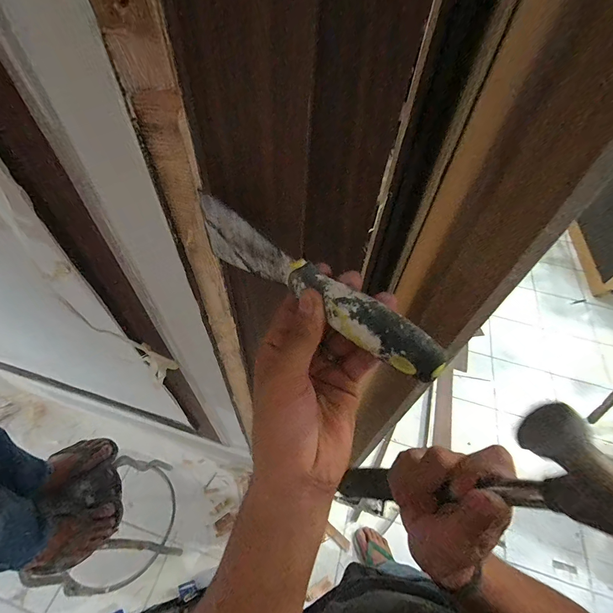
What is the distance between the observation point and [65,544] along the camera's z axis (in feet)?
2.475

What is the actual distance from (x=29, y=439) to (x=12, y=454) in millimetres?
927

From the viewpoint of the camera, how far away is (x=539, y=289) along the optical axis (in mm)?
2125

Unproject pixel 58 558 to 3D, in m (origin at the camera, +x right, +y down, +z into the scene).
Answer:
(-0.576, 0.585, 0.742)

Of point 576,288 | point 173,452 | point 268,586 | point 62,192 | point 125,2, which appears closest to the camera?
point 125,2

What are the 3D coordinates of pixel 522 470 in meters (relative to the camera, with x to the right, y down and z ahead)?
(1.025, 0.776, 1.515)

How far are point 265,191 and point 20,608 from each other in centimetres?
165.5

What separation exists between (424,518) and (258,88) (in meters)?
0.315

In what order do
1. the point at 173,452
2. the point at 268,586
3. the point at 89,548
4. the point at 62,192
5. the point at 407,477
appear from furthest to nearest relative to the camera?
1. the point at 173,452
2. the point at 89,548
3. the point at 62,192
4. the point at 407,477
5. the point at 268,586

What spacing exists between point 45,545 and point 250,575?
84.7cm

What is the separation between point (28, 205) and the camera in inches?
13.13

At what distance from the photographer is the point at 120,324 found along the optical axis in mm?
507

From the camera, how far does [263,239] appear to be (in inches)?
8.33

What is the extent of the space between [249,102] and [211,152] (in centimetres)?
4.1

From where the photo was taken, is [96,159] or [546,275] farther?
[546,275]

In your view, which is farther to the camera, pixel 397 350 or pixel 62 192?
pixel 62 192

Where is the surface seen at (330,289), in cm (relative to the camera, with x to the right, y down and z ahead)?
(1.4, -1.0, 19.2)

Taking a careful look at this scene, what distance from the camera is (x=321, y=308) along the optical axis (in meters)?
0.192

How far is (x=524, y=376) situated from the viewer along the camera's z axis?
1699 mm

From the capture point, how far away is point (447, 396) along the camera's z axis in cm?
161.7

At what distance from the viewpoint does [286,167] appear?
210mm

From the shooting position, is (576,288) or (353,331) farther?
(576,288)

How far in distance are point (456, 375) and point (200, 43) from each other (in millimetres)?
1797
